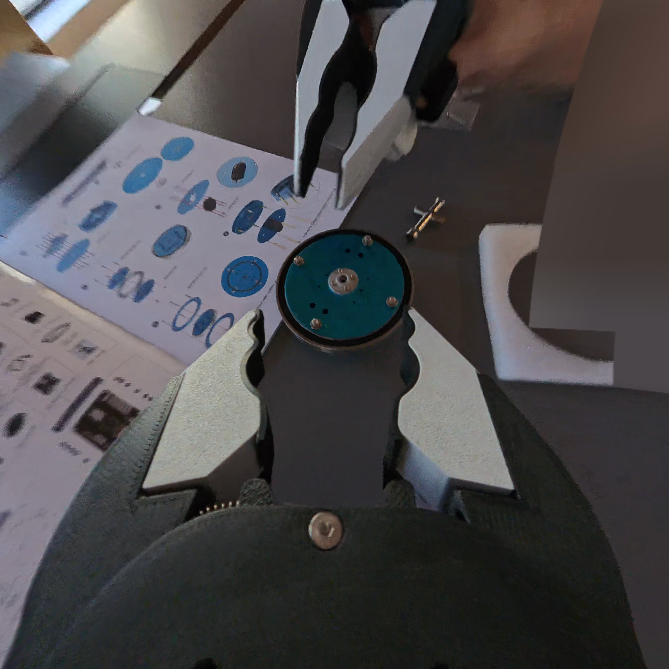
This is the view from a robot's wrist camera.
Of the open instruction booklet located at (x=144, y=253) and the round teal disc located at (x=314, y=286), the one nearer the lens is the round teal disc.
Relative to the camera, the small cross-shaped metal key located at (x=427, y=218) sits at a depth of 0.225 m.
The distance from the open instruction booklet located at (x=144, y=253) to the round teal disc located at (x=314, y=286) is 0.167 m.
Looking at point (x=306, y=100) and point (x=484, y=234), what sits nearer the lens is point (x=306, y=100).
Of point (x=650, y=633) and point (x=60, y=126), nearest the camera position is point (x=650, y=633).
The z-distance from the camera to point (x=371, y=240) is 0.197 m.
